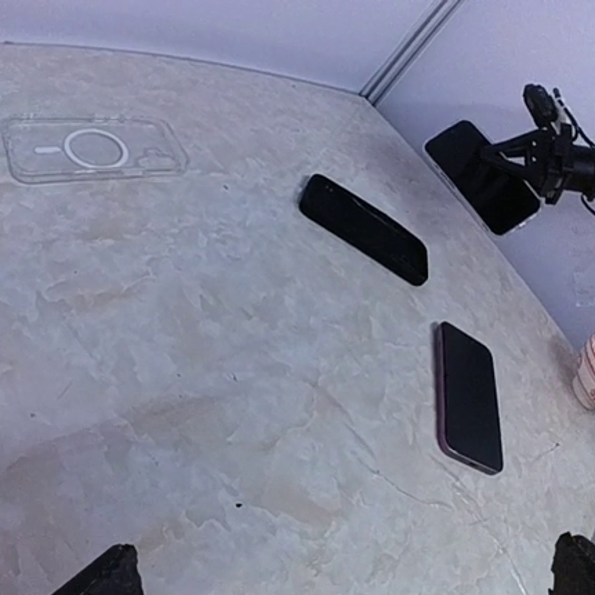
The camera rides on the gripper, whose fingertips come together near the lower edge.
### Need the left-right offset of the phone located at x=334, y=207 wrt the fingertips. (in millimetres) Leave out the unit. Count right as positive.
-5

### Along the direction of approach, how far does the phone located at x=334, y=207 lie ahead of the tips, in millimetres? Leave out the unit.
419

